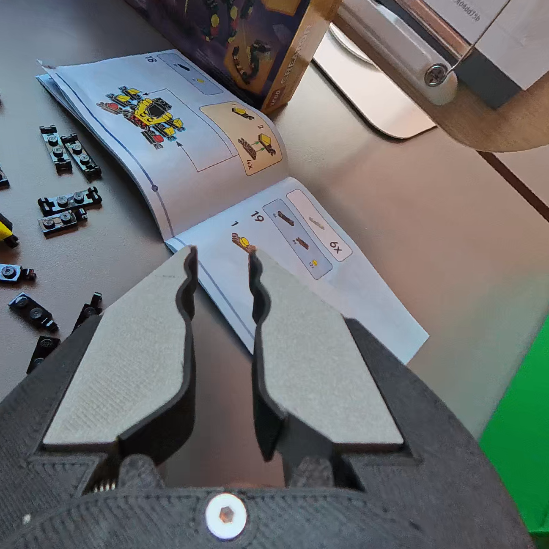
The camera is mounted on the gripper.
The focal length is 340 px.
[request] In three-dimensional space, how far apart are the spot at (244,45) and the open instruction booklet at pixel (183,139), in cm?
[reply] 8.3 cm
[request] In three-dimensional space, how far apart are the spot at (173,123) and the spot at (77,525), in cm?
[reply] 19.2 cm
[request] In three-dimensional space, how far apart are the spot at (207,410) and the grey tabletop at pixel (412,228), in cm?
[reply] 19.7 cm
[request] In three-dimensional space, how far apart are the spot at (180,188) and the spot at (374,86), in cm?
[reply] 23.7 cm
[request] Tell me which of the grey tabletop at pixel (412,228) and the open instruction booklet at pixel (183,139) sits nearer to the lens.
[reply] The open instruction booklet
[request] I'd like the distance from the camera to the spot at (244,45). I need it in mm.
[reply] 218 mm
